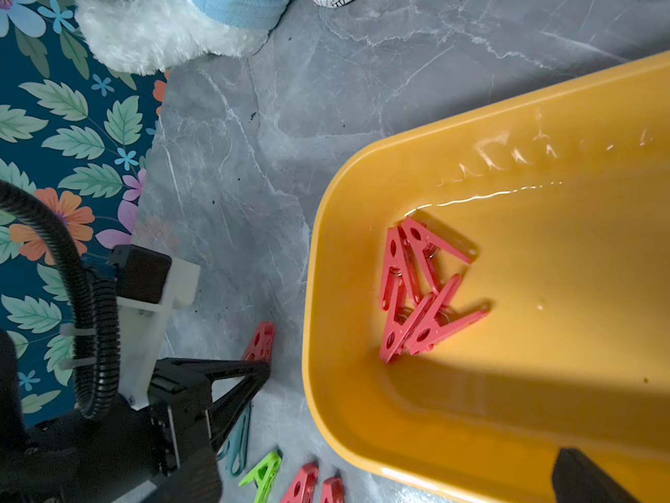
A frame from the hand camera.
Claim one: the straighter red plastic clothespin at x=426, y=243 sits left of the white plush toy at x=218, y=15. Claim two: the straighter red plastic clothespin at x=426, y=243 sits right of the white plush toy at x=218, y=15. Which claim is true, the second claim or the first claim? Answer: the second claim
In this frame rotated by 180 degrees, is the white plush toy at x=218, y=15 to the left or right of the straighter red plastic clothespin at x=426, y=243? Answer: right
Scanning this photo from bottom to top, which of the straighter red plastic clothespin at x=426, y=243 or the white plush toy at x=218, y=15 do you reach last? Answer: the white plush toy
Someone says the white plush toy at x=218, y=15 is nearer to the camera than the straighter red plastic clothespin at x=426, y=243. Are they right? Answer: no
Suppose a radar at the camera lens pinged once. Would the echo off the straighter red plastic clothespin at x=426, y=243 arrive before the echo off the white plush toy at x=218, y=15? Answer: yes
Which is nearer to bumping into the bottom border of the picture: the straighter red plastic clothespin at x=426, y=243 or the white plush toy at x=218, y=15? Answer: the straighter red plastic clothespin
